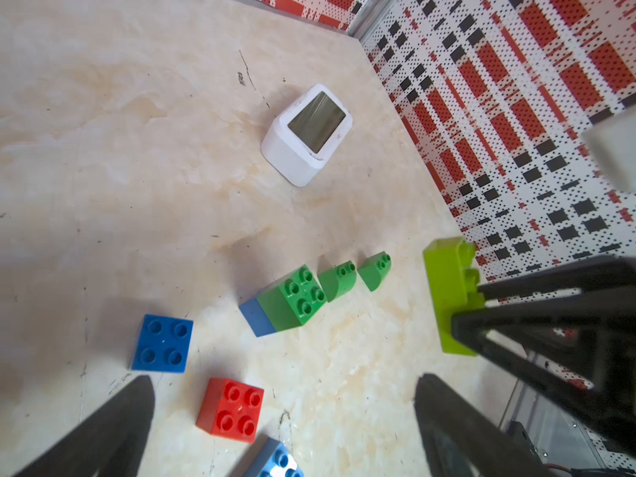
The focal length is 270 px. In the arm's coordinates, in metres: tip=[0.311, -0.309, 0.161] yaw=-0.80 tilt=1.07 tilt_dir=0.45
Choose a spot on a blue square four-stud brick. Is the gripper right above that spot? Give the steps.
Blue square four-stud brick: at (164, 343)
Going straight down, the gripper lands at: (187, 396)
Gap right in the image ≈ -0.029 m
Gap up in the image ≈ 0.028 m
Image right, in the arm's axes = (cos(yaw), sin(yaw)) = (cos(-0.80), sin(-0.80)) = (0.697, -0.717)
Image up, in the arm's axes = (-sin(yaw), cos(yaw)) = (0.717, 0.697)
Move = gap right · image right + gap up · image up = -0.029 · (0.697, -0.717) + 0.028 · (0.717, 0.697) = (0.000, 0.040) m
Goal = tip + move = (0.311, -0.309) + (0.000, 0.040) = (0.311, -0.269) m
Distance to move = √(0.000² + 0.040²) = 0.040 m
Lined up (within 0.02 m)? 0.040 ≥ 0.02, so no
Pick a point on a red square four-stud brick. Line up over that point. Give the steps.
Red square four-stud brick: at (231, 409)
Going straight down, the gripper lands at: (187, 396)
Gap right in the image ≈ 0.021 m
Gap up in the image ≈ -0.007 m
Image right, in the arm's axes = (cos(yaw), sin(yaw)) = (cos(-0.80), sin(-0.80)) = (0.697, -0.717)
Image up, in the arm's axes = (-sin(yaw), cos(yaw)) = (0.717, 0.697)
Move = gap right · image right + gap up · image up = 0.021 · (0.697, -0.717) + (-0.007) · (0.717, 0.697) = (0.010, -0.020) m
Goal = tip + move = (0.311, -0.309) + (0.010, -0.020) = (0.321, -0.329) m
Distance to move = √(0.010² + (-0.020)²) = 0.022 m
Lined up before moving (within 0.02 m)? 0.022 ≥ 0.02, so no
